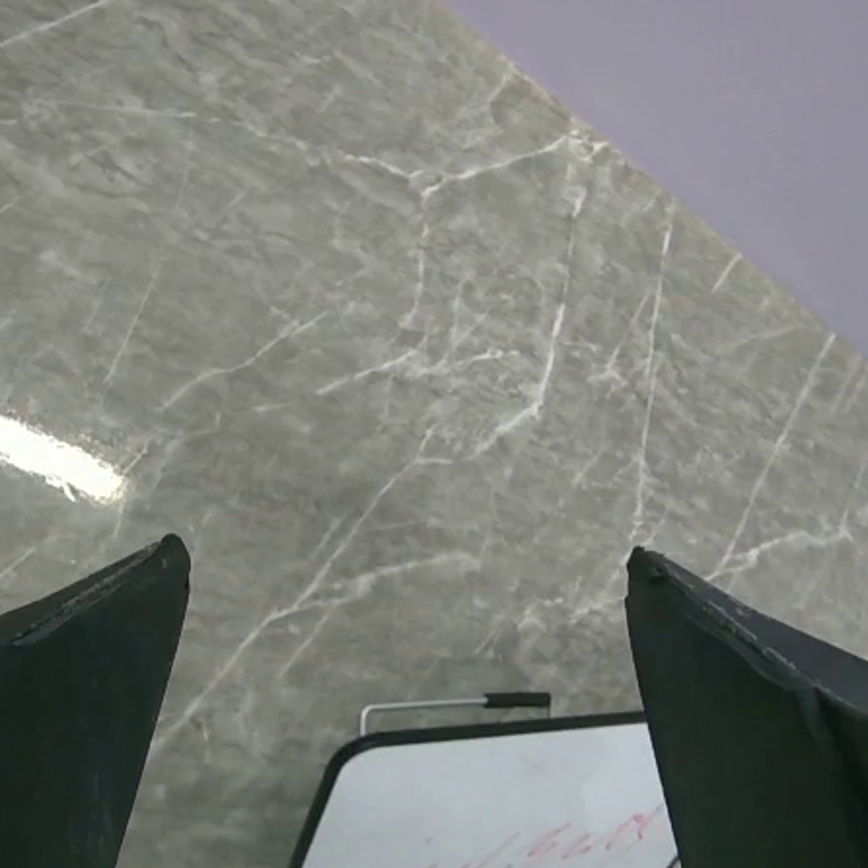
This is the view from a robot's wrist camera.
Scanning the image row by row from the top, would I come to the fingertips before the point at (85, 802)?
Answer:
Yes.
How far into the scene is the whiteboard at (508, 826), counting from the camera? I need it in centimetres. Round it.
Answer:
Around 42cm.
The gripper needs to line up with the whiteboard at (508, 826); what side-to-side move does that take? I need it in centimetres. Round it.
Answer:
5cm right, more or less.
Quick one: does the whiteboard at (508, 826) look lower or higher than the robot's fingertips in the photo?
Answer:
In the photo, the whiteboard at (508, 826) appears lower than the robot's fingertips.
